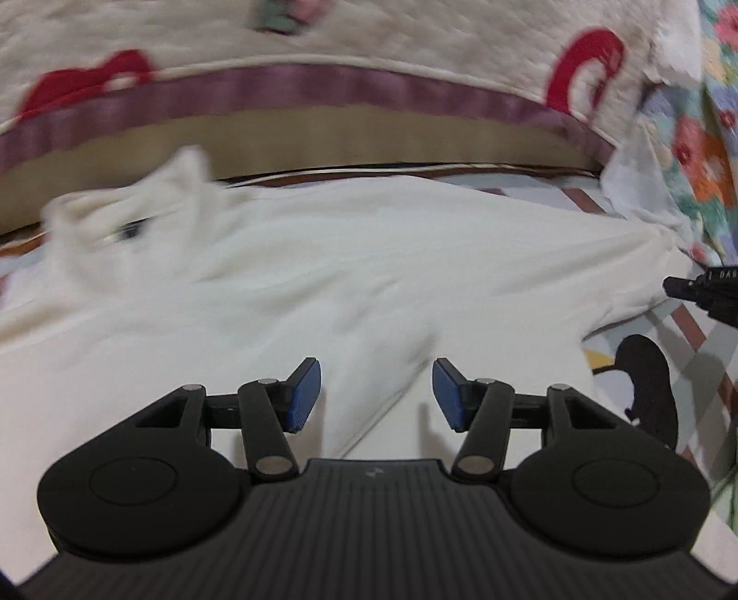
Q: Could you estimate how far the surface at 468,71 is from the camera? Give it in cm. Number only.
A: 34.0
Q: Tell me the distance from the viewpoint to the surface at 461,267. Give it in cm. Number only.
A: 32.1
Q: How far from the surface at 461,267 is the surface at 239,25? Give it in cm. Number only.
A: 30.8
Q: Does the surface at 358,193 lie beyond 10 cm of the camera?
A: yep
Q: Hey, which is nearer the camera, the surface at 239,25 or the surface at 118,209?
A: surface at 239,25
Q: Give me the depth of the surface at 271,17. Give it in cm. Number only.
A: 23.4
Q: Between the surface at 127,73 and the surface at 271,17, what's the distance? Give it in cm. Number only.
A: 14.2
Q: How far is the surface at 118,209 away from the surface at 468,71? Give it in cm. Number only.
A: 41.6
